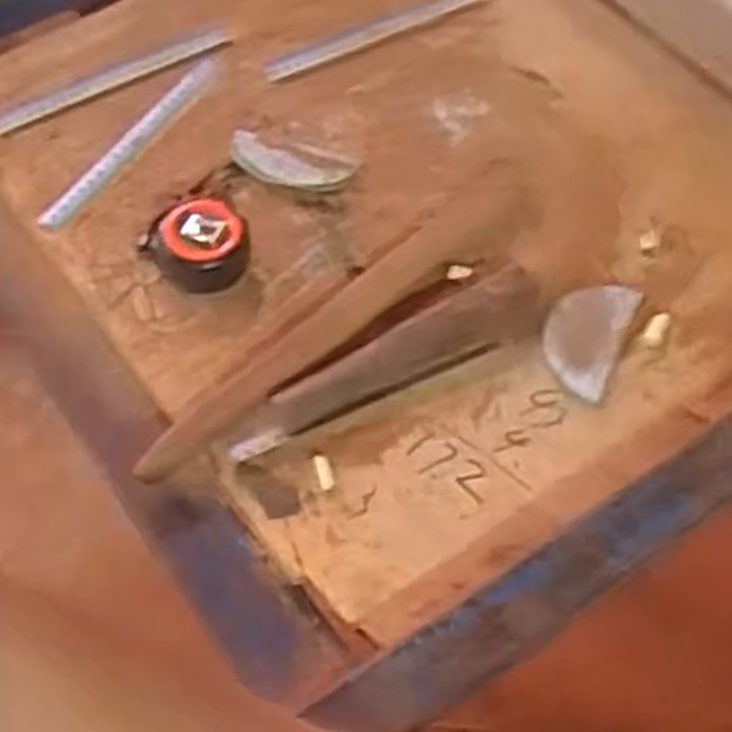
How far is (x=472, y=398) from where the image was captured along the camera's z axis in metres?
0.663

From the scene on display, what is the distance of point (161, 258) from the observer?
0.684 m

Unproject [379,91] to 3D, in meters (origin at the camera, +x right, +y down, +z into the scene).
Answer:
(0.008, -0.206, 0.801)

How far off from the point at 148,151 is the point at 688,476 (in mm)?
424

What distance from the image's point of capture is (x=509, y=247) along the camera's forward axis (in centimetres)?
73.2

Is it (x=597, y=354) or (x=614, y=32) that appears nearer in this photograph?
(x=597, y=354)

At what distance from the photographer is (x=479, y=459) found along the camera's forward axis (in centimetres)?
64.2

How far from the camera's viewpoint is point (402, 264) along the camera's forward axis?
70.6 centimetres

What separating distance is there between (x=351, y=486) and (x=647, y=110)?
37.5 cm

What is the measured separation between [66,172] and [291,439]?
0.863ft

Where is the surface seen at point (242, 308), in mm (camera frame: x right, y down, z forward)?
(-82, -38, 684)

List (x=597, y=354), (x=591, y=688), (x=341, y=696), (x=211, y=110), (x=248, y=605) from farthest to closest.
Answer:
(x=591, y=688) > (x=211, y=110) > (x=597, y=354) > (x=248, y=605) > (x=341, y=696)

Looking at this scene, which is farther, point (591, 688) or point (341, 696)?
point (591, 688)

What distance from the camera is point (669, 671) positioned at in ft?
4.540

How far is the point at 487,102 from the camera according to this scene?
797 millimetres

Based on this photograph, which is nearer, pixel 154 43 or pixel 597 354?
pixel 597 354

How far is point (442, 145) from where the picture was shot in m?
0.777

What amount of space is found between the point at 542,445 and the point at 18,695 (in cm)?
36.8

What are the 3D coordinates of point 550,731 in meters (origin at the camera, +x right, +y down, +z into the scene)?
(0.227, 0.457, 1.337)

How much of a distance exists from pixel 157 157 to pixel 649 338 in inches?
14.11

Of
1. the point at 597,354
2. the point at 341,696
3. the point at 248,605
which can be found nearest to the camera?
the point at 341,696

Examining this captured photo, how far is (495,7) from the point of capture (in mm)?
849

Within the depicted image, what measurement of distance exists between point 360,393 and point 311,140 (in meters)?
0.218
